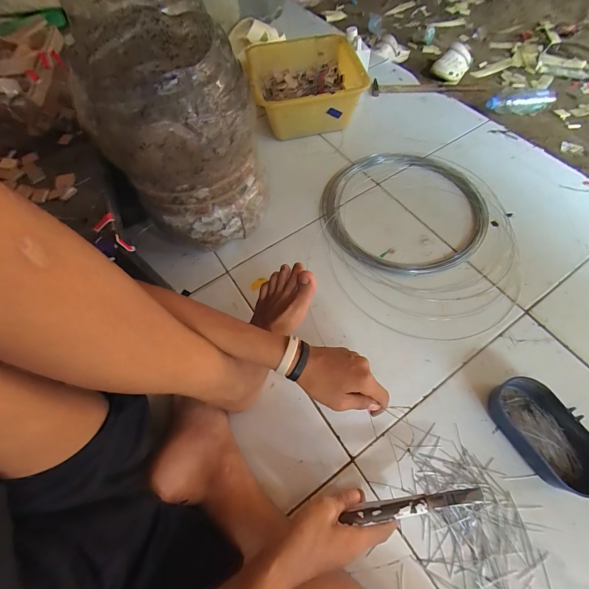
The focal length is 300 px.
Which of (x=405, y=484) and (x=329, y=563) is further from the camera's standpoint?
(x=405, y=484)

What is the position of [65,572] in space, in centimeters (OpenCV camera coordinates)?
(-19.6, 23.8, 27.5)

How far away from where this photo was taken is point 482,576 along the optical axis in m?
0.382

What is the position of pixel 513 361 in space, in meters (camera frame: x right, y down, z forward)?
(0.366, 0.110, 0.487)

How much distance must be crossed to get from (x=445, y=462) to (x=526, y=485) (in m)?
0.110

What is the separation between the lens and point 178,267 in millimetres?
630

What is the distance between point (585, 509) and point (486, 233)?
0.458 meters

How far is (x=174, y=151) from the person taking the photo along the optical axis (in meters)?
0.389

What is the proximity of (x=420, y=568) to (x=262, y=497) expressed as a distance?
0.725ft

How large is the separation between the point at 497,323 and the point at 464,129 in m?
0.524

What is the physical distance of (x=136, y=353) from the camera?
0.257 metres

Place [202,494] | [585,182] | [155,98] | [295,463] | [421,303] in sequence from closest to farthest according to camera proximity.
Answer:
[155,98]
[202,494]
[295,463]
[421,303]
[585,182]

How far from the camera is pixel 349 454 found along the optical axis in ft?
1.488

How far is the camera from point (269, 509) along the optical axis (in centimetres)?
40.6

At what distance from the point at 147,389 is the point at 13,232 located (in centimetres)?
18.0

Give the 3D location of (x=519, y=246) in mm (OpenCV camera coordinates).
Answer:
(451, -98, 574)

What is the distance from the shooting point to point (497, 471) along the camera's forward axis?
42.8 centimetres

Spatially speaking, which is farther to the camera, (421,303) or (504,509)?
(421,303)

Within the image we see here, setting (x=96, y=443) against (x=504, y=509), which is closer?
(x=96, y=443)

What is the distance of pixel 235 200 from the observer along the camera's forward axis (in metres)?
0.503

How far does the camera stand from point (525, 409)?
448mm

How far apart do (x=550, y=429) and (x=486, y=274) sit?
0.868 feet

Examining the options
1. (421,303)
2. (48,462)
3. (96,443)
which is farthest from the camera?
(421,303)
